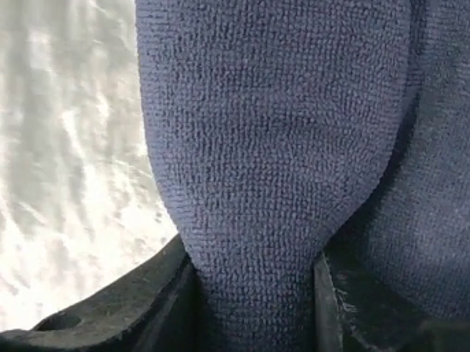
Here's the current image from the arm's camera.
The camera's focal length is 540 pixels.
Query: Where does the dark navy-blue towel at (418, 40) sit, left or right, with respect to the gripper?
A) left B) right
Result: B
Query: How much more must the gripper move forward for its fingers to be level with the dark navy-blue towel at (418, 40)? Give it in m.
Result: 0.016m
